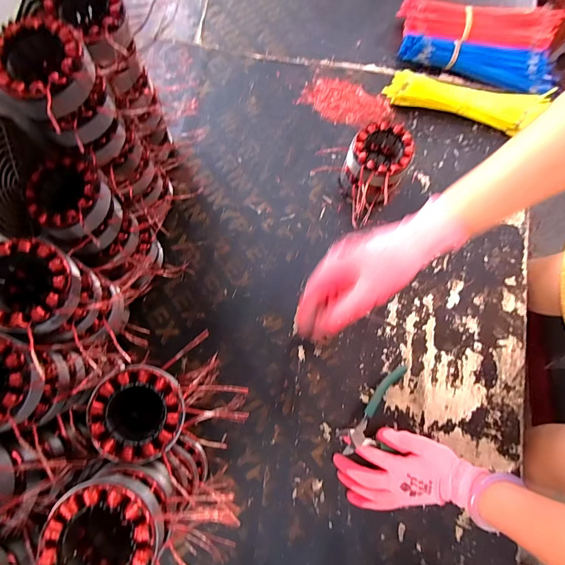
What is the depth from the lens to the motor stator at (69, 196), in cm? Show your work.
Opposite edges: (25, 196), (112, 196)
True size across the line of sight: about 9.8 cm
Size in pixels = 112 - 25 = 87 px
Focal length: about 340 px
Depth = focal length * true size / size in pixels = 340 * 9.8 / 87 = 38.3 cm
